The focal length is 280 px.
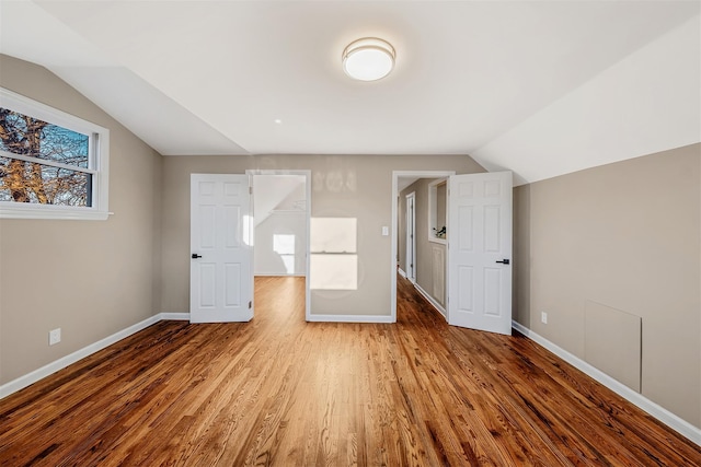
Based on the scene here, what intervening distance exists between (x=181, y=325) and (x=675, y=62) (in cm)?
494

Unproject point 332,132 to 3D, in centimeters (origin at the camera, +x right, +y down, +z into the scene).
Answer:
(-19, -107, 298)

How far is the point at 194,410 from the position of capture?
1.93 meters

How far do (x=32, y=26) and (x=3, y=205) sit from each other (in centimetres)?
127

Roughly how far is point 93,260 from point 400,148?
11.6ft

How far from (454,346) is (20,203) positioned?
4.08 metres

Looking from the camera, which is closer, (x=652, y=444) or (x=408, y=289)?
(x=652, y=444)

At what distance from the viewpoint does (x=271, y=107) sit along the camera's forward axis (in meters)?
2.40

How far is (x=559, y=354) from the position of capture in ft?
9.12

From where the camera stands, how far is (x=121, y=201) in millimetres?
3168

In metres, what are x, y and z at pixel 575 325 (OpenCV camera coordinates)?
(2.11, 0.86, 2.62)

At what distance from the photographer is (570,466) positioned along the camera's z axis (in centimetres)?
149

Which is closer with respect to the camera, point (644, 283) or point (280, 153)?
point (644, 283)

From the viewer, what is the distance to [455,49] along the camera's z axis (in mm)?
1642

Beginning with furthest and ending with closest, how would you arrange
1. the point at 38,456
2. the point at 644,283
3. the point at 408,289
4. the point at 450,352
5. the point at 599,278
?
the point at 408,289 → the point at 450,352 → the point at 599,278 → the point at 644,283 → the point at 38,456

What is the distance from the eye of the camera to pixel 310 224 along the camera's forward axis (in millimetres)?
3816

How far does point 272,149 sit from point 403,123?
1753 mm

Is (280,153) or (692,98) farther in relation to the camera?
(280,153)

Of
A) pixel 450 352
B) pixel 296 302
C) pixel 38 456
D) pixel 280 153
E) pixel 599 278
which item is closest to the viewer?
pixel 38 456

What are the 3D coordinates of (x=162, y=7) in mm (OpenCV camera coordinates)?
(-911, -1099, 1354)

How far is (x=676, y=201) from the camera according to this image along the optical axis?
1.81 meters

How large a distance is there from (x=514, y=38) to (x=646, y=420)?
101 inches

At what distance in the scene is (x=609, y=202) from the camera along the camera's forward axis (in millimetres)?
2289
